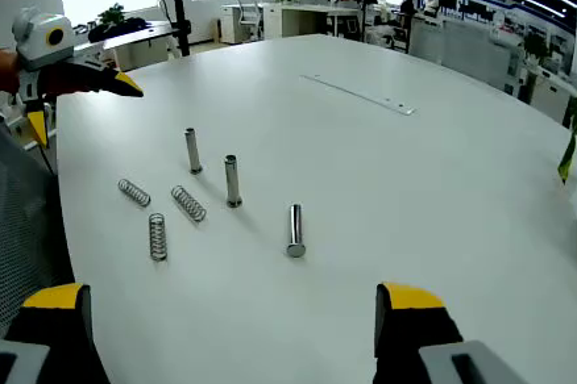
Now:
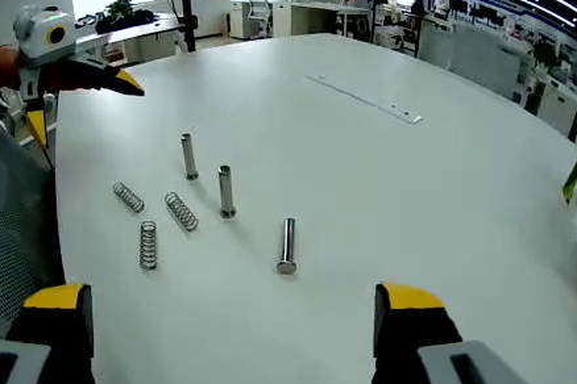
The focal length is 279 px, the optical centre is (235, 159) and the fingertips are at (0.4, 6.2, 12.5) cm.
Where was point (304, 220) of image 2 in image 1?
[309, 207]
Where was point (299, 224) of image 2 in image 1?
[305, 210]
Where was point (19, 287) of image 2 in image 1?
[24, 285]
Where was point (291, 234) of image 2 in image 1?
[298, 220]
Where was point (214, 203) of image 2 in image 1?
[219, 194]
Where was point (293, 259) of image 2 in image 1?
[301, 243]
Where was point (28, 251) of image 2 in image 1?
[32, 252]
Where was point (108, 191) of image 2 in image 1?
[113, 187]
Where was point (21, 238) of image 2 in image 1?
[25, 239]
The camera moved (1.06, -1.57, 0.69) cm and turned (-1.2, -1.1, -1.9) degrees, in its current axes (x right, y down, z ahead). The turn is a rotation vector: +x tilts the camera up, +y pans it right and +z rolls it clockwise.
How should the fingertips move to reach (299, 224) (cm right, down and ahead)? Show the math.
Same point in image 1: (305, 210)
Lens distortion: small
Corrected for the turn = (305, 210) rotated by (1.2, 1.1, 1.9) degrees = (309, 207)
Disparity in y = 207 - 224 = -17 px
Pixels from centre = 207 - 159 = 48 px
Depth = (focal length · move down - pixels from centre · move ahead) / disparity = (279 · (-1.57) - 48 · 0.69) / (-17) = (-438.03 - 33.12) / (-17) = -471.15 / (-17) = 27.7 cm
Right of the camera ≈ 6.6 cm
Down from the camera ≈ 6.7 cm
From the fingertips = (right, down, depth) - fingertips = (6.6, 6.7, 27.7) - (0.4, 6.2, 12.5) = (6.2, 0.5, 15.2) cm
Between the fingers? no
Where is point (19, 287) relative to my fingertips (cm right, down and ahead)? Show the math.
Same point in image 1: (24, 285)
Lens distortion: too large to triangulate
Estimated depth ≈ 18.5 cm
Right of the camera ≈ -20.7 cm
Down from the camera ≈ 12.3 cm
From the fingertips = (right, down, depth) - fingertips = (-20.7, 12.3, 18.5) - (0.4, 6.2, 12.5) = (-21.1, 6.1, 6.0) cm
Between the fingers? no
